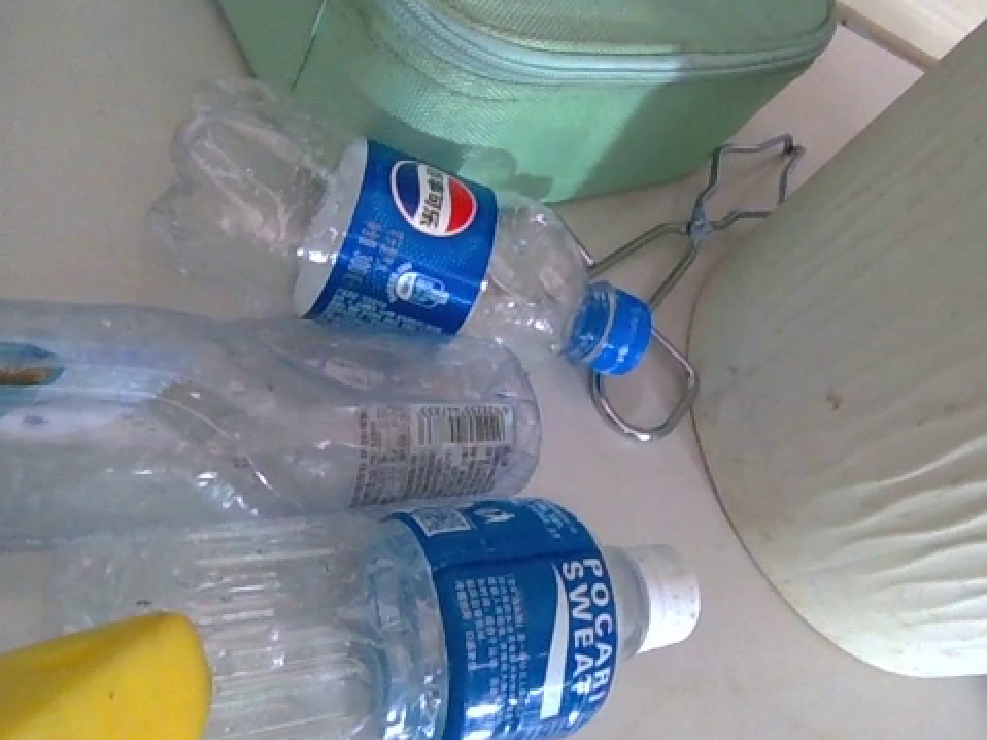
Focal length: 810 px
If you swept your gaze across the photo from one side edge to the other, which edge, left or right, should you start from to reach the metal clip as late as possible? Answer: left
Suppose an object were set at the exact midpoint of the Pocari Sweat bottle seen at (425, 640) and the metal clip. Would it show up right of the Pocari Sweat bottle seen at (425, 640) in the image? Answer: yes
If y increases upward from the bottom of the image, is the y of the Pocari Sweat bottle seen at (425, 640) minus the y of the metal clip positive or negative? Answer: negative
Would the metal clip need a longer hook than the Pocari Sweat bottle seen at (425, 640) to pull it in to the camera? Answer: yes
